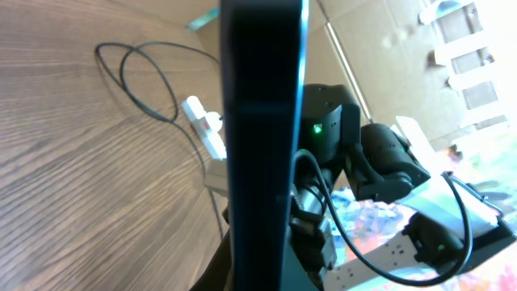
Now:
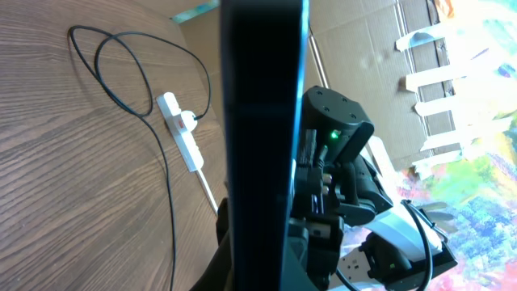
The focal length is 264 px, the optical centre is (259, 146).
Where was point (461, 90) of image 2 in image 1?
[502, 55]
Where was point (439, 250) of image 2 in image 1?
[494, 226]
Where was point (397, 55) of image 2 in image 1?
[422, 28]
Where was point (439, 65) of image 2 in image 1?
[472, 31]
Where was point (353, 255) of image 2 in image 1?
[396, 239]
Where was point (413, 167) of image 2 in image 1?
[453, 146]
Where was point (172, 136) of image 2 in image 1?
[199, 138]
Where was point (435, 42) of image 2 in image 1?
[464, 8]
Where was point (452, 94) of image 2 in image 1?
[491, 61]
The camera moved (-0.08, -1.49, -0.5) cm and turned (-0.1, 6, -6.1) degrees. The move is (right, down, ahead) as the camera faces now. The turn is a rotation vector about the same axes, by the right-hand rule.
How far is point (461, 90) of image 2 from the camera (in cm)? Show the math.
In image 1: (502, 55)
Lens distortion: small
With the camera's turn undone = (502, 55) rotated by (0.1, -6, 6.1) degrees = (463, 85)
Shift in y = 85 - 90 = -5 px, too small to triangulate
Estimated depth ≈ 93.8 cm
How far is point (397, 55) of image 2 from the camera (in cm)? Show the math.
In image 1: (422, 28)
Lens distortion: small
With the camera's turn undone = (422, 28) rotated by (0.1, -6, 6.1) degrees = (397, 50)
Shift in y = 50 - 55 = -5 px, too small to triangulate
Estimated depth ≈ 92.5 cm
